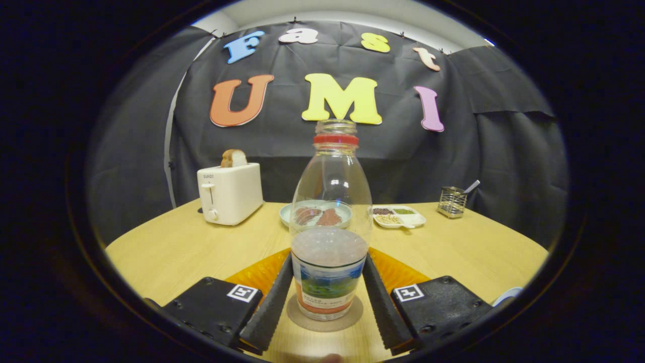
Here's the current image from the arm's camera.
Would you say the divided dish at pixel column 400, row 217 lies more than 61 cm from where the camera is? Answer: No.
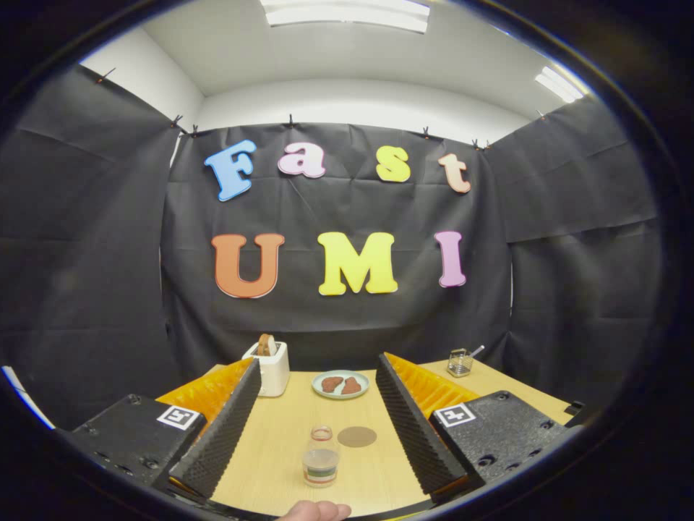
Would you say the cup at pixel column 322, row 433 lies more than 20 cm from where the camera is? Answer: Yes.
